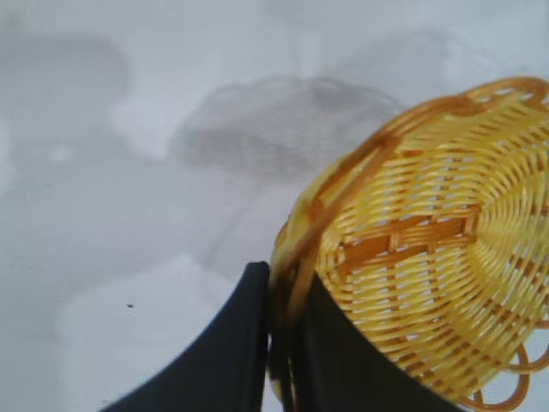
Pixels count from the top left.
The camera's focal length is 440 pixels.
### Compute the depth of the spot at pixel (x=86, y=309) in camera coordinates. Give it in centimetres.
approximately 25.8 centimetres

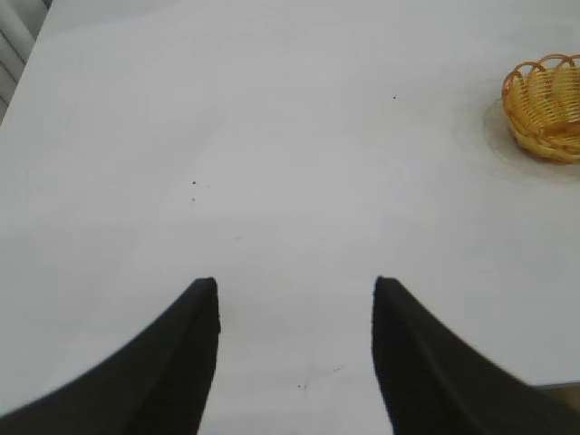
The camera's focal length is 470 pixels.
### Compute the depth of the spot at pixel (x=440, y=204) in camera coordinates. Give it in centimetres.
approximately 41.9 centimetres

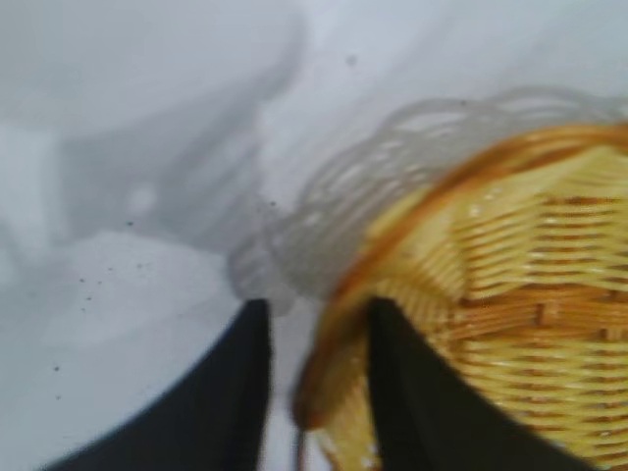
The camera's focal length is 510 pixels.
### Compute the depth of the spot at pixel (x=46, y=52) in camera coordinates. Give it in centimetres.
approximately 13.3 centimetres

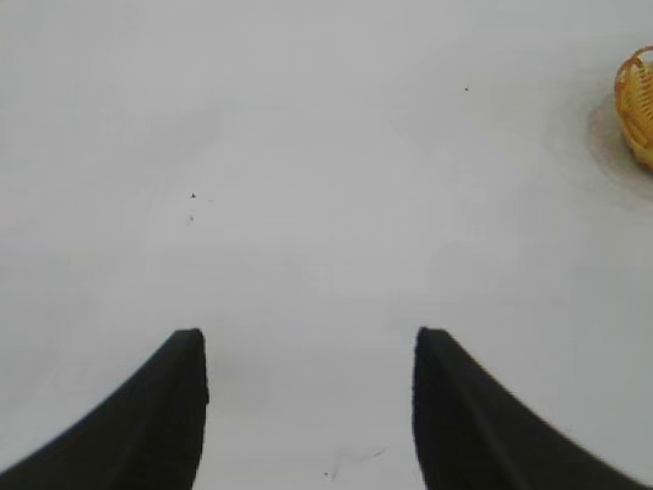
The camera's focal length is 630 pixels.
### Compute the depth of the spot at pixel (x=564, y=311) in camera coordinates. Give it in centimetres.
approximately 38.9 centimetres

